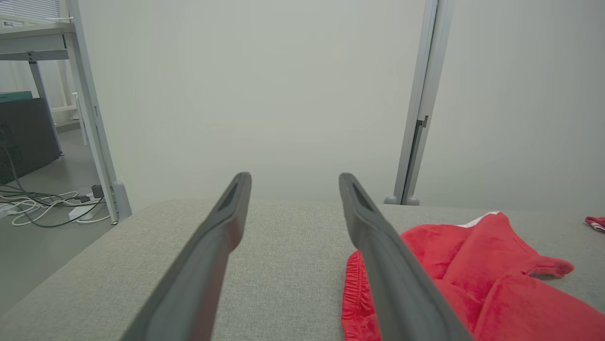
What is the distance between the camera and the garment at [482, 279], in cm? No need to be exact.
25 cm
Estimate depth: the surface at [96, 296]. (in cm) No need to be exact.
26 cm
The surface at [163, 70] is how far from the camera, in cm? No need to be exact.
70 cm
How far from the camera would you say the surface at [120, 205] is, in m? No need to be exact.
0.90 m
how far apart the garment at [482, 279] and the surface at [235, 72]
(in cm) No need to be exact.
71 cm
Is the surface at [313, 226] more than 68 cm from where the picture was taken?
Nope
